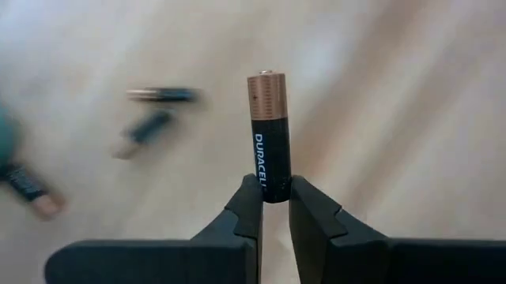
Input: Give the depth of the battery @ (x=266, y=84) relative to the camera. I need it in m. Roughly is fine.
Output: Its depth is about 0.09 meters.
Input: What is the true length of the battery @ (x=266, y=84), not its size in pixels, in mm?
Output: Roughly 48 millimeters at its longest.
